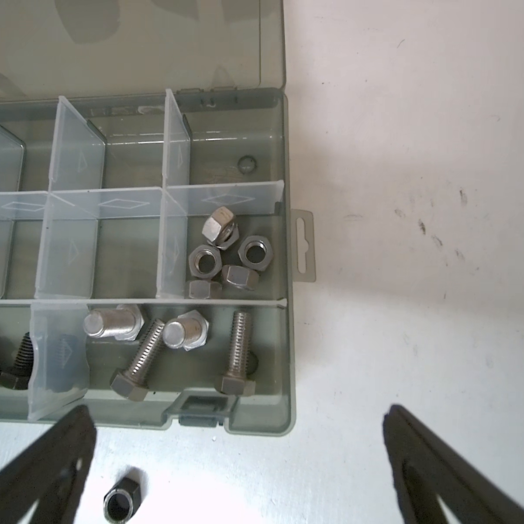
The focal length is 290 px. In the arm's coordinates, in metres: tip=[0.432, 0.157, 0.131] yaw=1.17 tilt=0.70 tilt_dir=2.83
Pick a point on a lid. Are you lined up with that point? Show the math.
Lid: pixel (17, 49)
Going straight down, the gripper lands at: (245, 380)
Error right in the picture: about -0.212 m
Error up in the picture: about 0.263 m
Picture right, in the arm's axes = (cos(yaw), sin(yaw)) = (cos(1.17), sin(1.17)) = (0.390, 0.921)
Picture up, in the arm's axes = (-sin(yaw), cos(yaw)) = (-0.921, 0.390)
Move = error right * picture right + error up * picture up = -0.212 * (0.390, 0.921) + 0.263 * (-0.921, 0.390) = (-0.325, -0.093) m
Target = tip + move = (0.432, 0.157) + (-0.325, -0.093) = (0.107, 0.064) m
Distance to move = sqrt((-0.325)^2 + (-0.093)^2) = 0.338 m
Lined up (within 0.02 m)? 0.338 >= 0.02, so no
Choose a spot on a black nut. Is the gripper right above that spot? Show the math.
Black nut: pixel (122, 501)
Going straight down, the gripper lands at: (245, 380)
Error right in the picture: about -0.083 m
Error up in the picture: about -0.075 m
Picture right, in the arm's axes = (cos(yaw), sin(yaw)) = (cos(1.17), sin(1.17)) = (0.390, 0.921)
Picture up, in the arm's axes = (-sin(yaw), cos(yaw)) = (-0.921, 0.390)
Move = error right * picture right + error up * picture up = -0.083 * (0.390, 0.921) + (-0.075) * (-0.921, 0.390) = (0.037, -0.106) m
Target = tip + move = (0.432, 0.157) + (0.037, -0.106) = (0.469, 0.051) m
Distance to move = sqrt(0.037^2 + (-0.106)^2) = 0.112 m
Lined up (within 0.02 m)? 0.112 >= 0.02, so no
